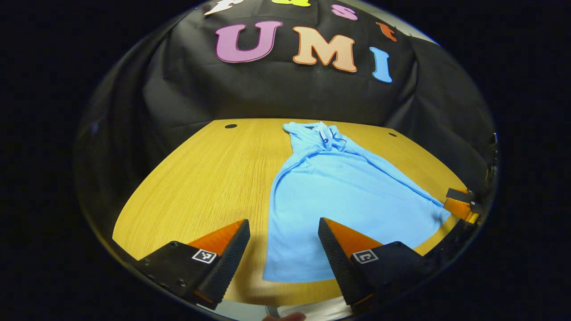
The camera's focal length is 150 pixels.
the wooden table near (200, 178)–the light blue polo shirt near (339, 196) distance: 10.8 inches
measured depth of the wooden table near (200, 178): 10.2 inches
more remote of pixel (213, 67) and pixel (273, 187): pixel (213, 67)
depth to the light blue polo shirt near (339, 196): 9.3 inches
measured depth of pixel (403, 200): 8.5 inches
